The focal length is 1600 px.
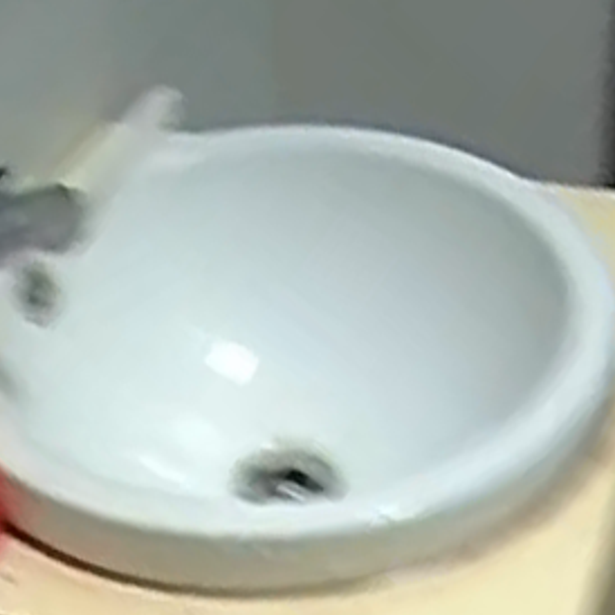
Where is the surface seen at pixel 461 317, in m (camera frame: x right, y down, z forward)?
(0.097, 0.006, 1.010)

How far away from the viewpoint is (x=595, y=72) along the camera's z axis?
1365 mm

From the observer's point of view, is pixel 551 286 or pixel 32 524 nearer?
pixel 32 524

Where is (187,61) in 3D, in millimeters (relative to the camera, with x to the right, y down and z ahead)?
(-96, -195, 1271)

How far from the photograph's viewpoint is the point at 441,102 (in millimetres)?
1470

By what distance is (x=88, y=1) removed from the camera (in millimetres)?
1283

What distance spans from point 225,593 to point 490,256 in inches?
12.29

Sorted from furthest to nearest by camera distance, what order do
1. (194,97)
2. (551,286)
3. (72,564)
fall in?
1. (194,97)
2. (551,286)
3. (72,564)

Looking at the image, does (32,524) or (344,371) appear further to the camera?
(344,371)

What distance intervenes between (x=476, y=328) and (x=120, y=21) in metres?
0.440

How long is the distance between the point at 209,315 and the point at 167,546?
0.318 m

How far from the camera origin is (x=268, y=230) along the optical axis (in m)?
1.045

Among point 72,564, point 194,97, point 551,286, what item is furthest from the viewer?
point 194,97

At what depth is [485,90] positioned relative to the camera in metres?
1.432

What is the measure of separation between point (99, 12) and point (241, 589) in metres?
0.649

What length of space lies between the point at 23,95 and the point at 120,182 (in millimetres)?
345

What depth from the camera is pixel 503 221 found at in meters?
0.974

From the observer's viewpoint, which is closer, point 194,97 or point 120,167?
point 120,167

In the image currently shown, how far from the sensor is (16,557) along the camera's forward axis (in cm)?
80.4

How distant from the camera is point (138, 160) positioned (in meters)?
1.066

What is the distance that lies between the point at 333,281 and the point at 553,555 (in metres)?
0.304

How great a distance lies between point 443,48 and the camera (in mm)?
1430

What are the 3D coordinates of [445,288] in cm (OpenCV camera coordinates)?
(8.7, -1.2, 100.7)
